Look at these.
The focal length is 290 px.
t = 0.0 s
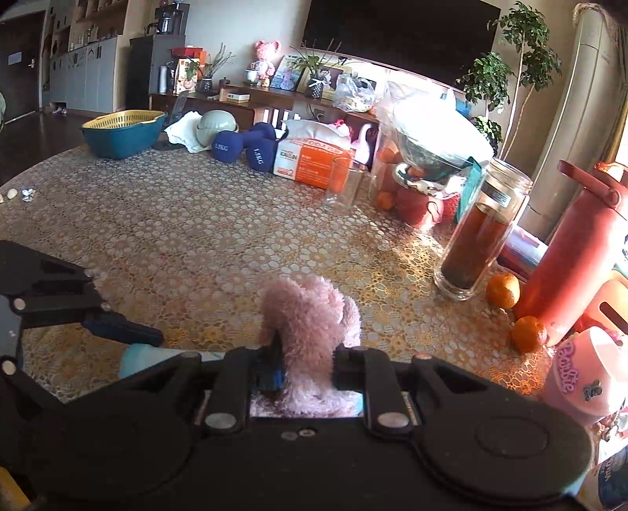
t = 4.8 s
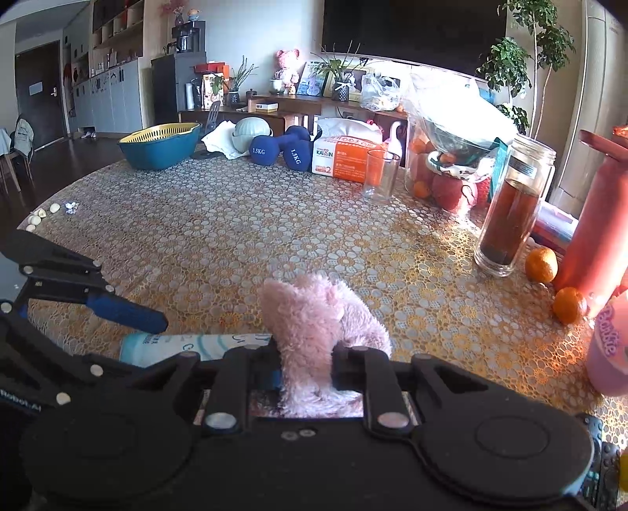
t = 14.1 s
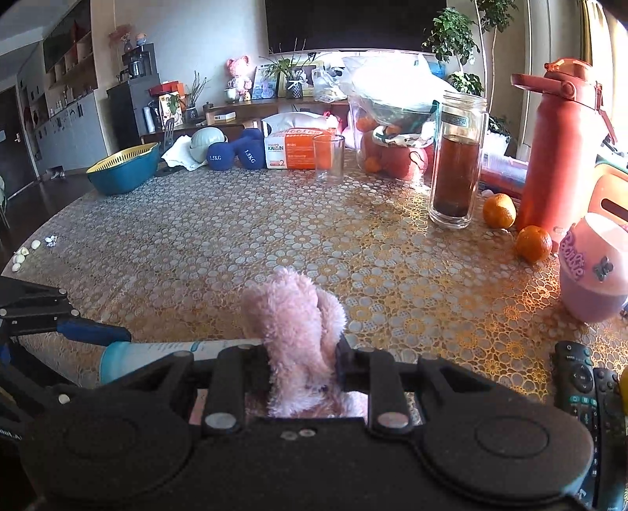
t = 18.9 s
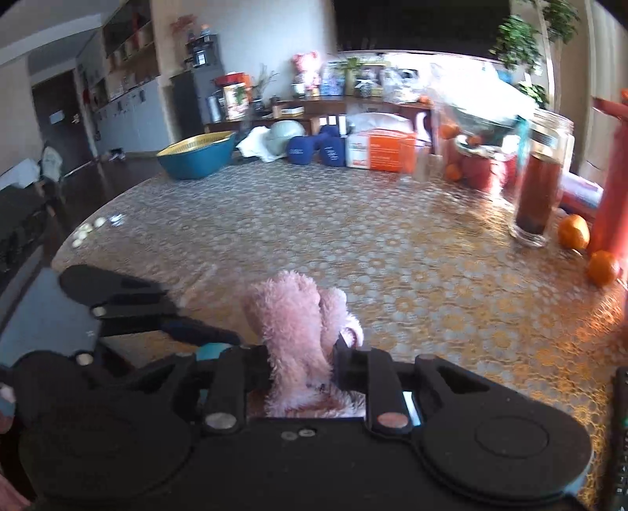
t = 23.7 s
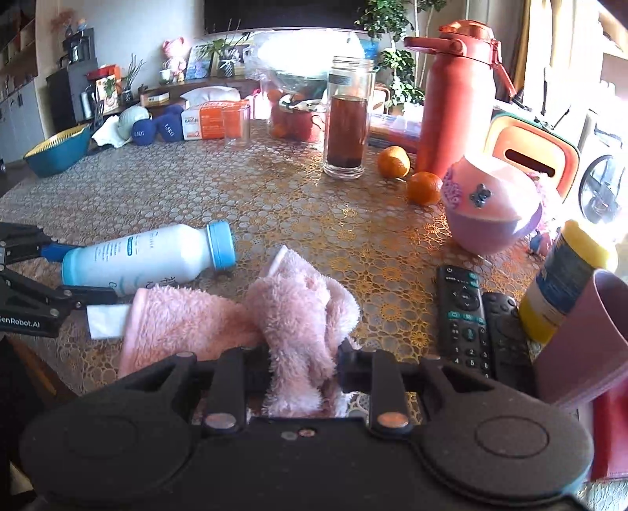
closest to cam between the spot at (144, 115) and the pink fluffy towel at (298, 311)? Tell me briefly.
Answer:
The pink fluffy towel at (298, 311) is in front.
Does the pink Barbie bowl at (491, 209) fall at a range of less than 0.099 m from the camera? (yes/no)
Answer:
No.
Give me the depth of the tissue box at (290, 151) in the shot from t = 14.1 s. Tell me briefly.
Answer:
Looks like 0.518 m.
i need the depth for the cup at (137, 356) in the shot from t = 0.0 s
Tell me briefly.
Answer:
That's 0.149 m.
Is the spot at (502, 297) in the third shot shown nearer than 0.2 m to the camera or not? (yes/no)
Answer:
No.
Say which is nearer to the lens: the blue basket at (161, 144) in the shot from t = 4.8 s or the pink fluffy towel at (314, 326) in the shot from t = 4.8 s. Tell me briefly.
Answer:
That would be the pink fluffy towel.
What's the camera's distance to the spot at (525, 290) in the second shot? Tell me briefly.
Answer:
I'd say 0.304 m.
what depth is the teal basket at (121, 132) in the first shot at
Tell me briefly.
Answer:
Roughly 0.430 m.
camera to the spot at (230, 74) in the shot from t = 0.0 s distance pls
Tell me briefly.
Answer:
1.929 m.
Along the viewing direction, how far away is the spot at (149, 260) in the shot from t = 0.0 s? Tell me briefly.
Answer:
I'd say 0.286 m.
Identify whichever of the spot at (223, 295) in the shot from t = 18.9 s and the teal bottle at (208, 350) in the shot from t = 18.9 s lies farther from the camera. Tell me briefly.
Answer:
The more distant is the spot at (223, 295) in the shot from t = 18.9 s.
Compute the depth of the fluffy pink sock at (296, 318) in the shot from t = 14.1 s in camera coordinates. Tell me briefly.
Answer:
0.104 m, roughly.
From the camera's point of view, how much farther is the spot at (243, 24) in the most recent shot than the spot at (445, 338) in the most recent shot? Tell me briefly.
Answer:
The spot at (243, 24) in the most recent shot is 1.200 m farther back.
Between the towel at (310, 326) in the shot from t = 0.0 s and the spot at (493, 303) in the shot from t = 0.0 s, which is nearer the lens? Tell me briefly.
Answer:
The towel at (310, 326) in the shot from t = 0.0 s is the nearer one.
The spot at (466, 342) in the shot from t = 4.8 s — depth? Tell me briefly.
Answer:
The spot at (466, 342) in the shot from t = 4.8 s sits about 0.240 m away.
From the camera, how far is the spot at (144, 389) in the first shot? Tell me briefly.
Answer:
About 0.067 m.
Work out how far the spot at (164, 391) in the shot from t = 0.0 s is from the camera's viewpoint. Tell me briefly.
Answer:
Around 0.063 m.
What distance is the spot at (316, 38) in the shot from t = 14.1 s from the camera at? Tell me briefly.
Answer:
Estimated at 1.463 m.
